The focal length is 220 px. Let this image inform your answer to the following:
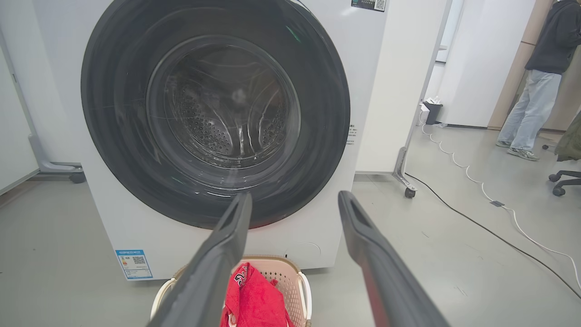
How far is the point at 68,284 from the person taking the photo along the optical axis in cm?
48.8

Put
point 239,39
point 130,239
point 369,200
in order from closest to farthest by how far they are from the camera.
point 239,39, point 130,239, point 369,200

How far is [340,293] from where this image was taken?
0.63 m

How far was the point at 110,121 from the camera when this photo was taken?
36.6 centimetres

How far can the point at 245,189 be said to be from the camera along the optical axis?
46.0 centimetres

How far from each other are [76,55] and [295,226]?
54.1cm

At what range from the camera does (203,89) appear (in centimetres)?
42.9

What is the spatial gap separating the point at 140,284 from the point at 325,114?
604 millimetres

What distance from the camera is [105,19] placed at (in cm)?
29.5

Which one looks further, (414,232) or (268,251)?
(414,232)

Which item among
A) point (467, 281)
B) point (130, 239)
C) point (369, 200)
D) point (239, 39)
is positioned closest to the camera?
point (239, 39)

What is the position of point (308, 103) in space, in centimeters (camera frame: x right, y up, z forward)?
(3.1, 12.9, 41.3)

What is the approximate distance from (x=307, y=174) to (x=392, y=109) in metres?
0.80

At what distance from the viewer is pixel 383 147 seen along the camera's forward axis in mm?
1158

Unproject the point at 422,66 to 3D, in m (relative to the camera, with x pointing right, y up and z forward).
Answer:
(0.573, 0.468, 0.955)

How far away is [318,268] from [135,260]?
499mm

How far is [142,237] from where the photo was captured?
506 mm

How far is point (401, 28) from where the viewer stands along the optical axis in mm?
876

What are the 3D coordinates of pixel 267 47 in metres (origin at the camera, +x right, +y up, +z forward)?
(-0.041, 0.211, 0.367)

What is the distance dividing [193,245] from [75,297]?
27.8 cm

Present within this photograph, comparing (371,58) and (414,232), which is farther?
(414,232)

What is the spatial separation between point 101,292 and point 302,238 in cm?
50.0

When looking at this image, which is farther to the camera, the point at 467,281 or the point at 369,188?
the point at 369,188
